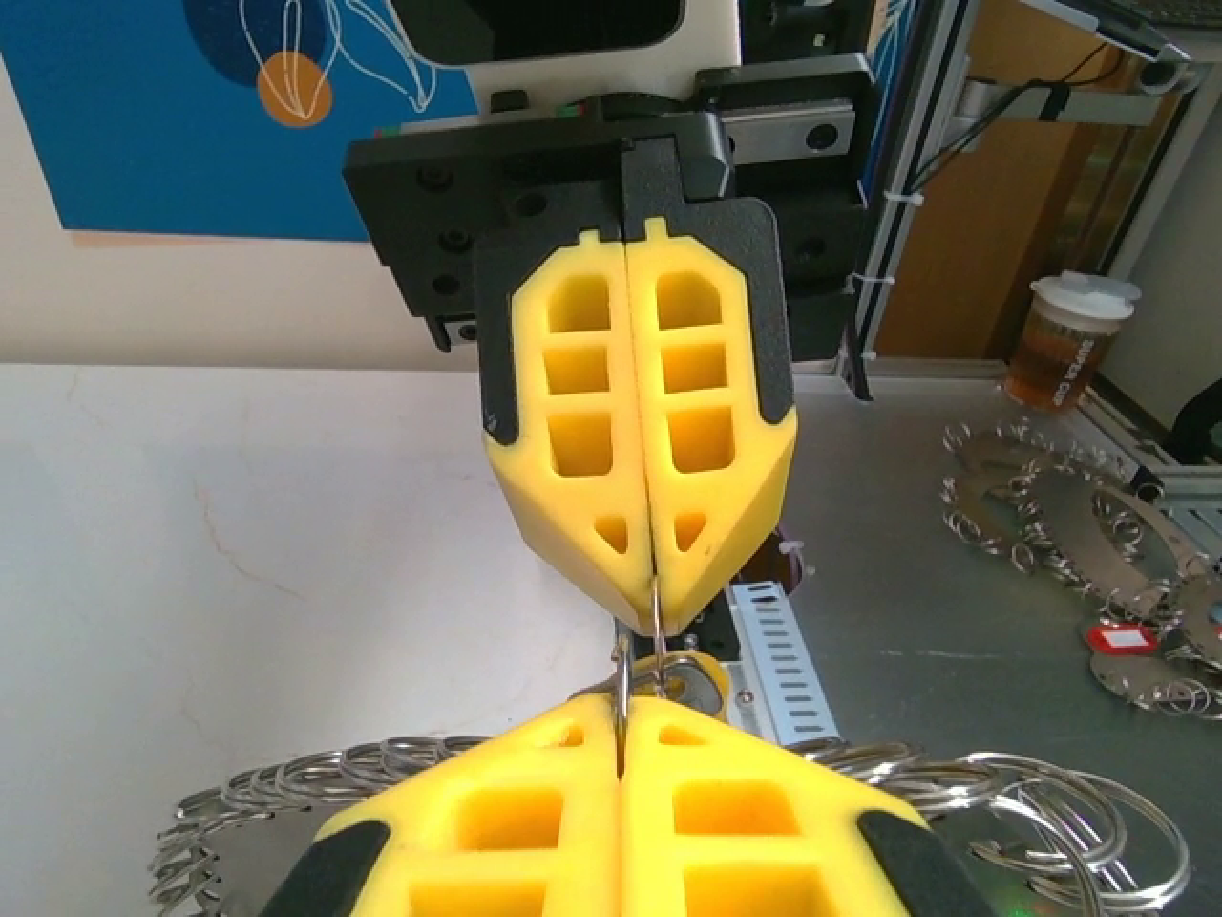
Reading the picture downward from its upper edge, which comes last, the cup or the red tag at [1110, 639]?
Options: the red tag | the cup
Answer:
the red tag
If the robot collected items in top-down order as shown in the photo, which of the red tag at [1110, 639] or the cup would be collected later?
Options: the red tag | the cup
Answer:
the red tag
